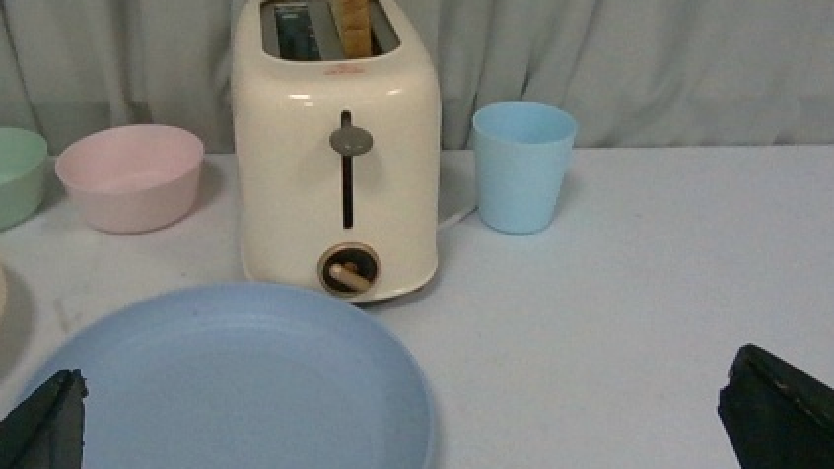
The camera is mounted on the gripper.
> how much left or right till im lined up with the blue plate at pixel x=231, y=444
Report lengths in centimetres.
5.0 centimetres left
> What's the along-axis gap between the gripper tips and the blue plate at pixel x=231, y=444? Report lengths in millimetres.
Approximately 223 millimetres
